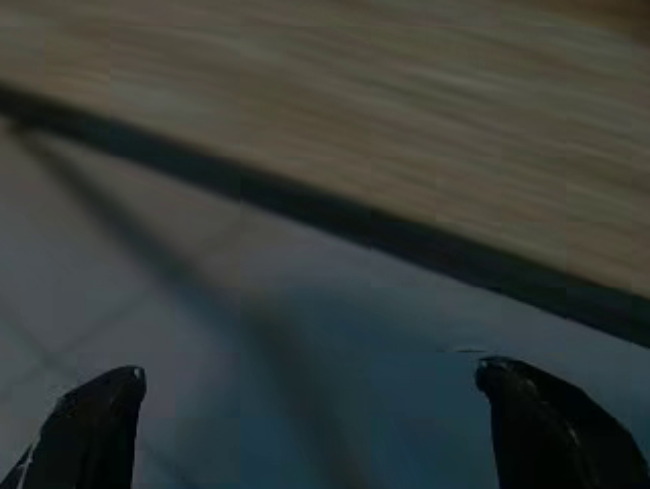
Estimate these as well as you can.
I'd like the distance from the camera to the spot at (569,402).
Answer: 9.6 cm
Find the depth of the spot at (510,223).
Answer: 12.5 cm
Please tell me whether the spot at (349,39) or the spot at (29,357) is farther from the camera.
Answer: the spot at (29,357)
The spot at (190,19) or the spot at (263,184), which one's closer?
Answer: the spot at (263,184)
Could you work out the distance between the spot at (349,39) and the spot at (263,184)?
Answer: 4.1 cm
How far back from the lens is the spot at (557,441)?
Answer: 9.2 cm
